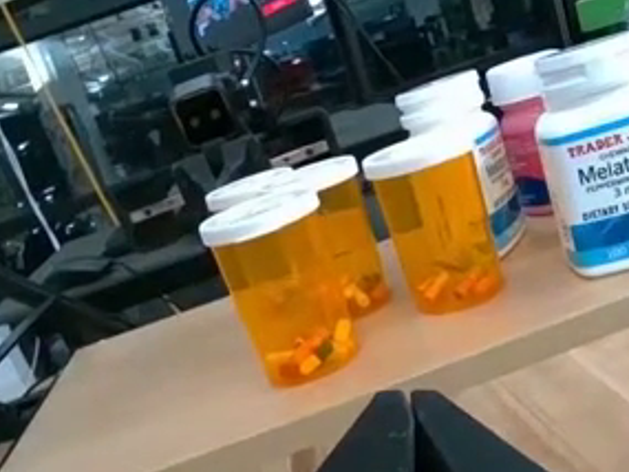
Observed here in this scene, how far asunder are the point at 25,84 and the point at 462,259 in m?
3.599

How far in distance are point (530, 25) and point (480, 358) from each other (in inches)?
142.30

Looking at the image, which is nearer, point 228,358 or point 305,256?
point 305,256

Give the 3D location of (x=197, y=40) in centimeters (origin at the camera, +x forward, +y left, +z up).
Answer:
(135.5, 21.2, 35.4)

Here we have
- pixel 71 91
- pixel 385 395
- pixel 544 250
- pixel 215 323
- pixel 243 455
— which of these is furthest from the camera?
pixel 71 91

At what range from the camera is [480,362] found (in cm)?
24.2

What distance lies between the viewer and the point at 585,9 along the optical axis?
39.7 centimetres

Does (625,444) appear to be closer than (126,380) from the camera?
No

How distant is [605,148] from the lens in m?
0.253

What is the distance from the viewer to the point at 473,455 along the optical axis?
78 millimetres

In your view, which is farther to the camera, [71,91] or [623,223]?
[71,91]

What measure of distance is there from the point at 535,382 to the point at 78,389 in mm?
311

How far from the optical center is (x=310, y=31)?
1171mm

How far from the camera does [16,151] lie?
11.688 ft

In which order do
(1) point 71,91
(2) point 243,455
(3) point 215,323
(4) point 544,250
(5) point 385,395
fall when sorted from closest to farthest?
(5) point 385,395 → (2) point 243,455 → (4) point 544,250 → (3) point 215,323 → (1) point 71,91

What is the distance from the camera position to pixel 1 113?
3.531 metres

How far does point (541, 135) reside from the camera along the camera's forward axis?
266mm

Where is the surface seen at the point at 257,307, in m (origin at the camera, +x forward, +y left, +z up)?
(0.262, 0.021, -0.027)

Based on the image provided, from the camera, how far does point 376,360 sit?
0.266 meters

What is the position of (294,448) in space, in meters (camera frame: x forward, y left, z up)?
(0.240, 0.007, -0.073)

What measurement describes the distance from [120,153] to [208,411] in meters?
3.455

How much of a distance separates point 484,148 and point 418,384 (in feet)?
0.408

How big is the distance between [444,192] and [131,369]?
0.183 m
